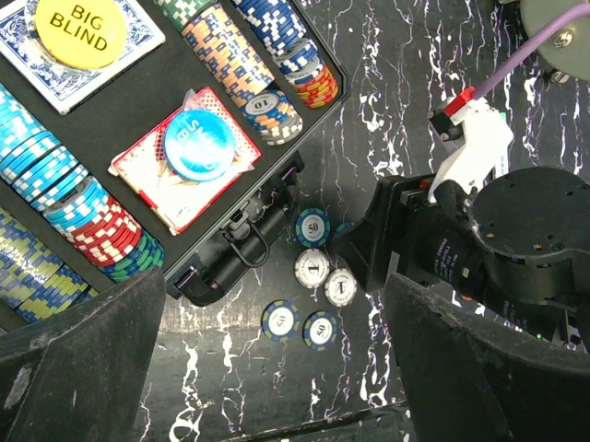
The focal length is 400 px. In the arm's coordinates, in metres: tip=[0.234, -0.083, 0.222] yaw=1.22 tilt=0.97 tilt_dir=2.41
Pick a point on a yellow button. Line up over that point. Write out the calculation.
Yellow button: at (79, 27)
Going straight down, the gripper lands at: (170, 248)
Offset right in the image ≈ -0.061 m
Offset up in the image ≈ 0.137 m
Image right, in the arm's axes = (cos(yaw), sin(yaw)) = (cos(1.22), sin(1.22)) = (0.344, 0.939)
Image up, in the arm's axes = (-sin(yaw), cos(yaw)) = (-0.939, 0.344)
Move = offset right · image right + offset up · image up = -0.061 · (0.344, 0.939) + 0.137 · (-0.939, 0.344) = (-0.150, -0.010) m
Target = tip + move = (0.234, -0.083) + (-0.150, -0.010) = (0.084, -0.093) m
Length of the move = √((-0.150)² + (-0.010)²) = 0.150 m
Lined up already (within 0.02 m)? 0.150 ≥ 0.02, so no
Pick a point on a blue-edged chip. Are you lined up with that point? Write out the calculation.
Blue-edged chip: at (280, 318)
Going straight down, the gripper lands at: (170, 248)
Offset right in the image ≈ 0.117 m
Offset up in the image ≈ -0.073 m
Image right, in the arm's axes = (cos(yaw), sin(yaw)) = (cos(1.22), sin(1.22)) = (0.344, 0.939)
Image up, in the arm's axes = (-sin(yaw), cos(yaw)) = (-0.939, 0.344)
Move = offset right · image right + offset up · image up = 0.117 · (0.344, 0.939) + (-0.073) · (-0.939, 0.344) = (0.109, 0.085) m
Target = tip + move = (0.234, -0.083) + (0.109, 0.085) = (0.343, 0.002) m
Length of the move = √(0.109² + 0.085²) = 0.138 m
Lined up (within 0.02 m)? 0.138 ≥ 0.02, so no
